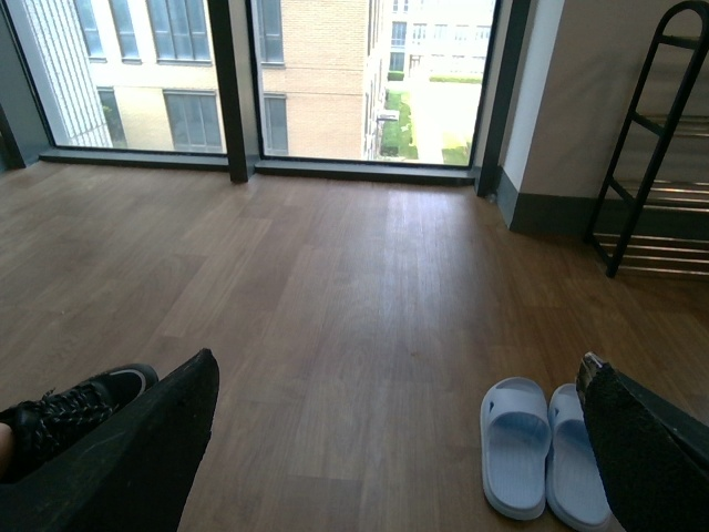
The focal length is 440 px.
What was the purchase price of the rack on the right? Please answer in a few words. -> The photo cannot show that.
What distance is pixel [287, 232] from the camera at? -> 9.9 cm from the camera.
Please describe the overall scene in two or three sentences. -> The photo shows an indoor space with a brown wood-look floor and large dark-framed windows overlooking brick buildings and some greenery. A pair of pale slide sandals rests on the floor at the lower right, and a foot in a dark laced shoe is visible at the lower left. A black-framed rack stands against the wall on the right, and the dark gripper jaws intrude at the lower edges.
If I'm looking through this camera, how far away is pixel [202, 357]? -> The depth is 1.1 cm.
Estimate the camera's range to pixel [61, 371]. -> 6.1 cm from the camera.
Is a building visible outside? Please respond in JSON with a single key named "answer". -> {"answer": "yes"}
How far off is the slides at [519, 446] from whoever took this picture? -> I'd estimate 5.0 cm.
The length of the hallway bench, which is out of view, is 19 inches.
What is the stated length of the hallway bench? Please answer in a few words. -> 19 inches
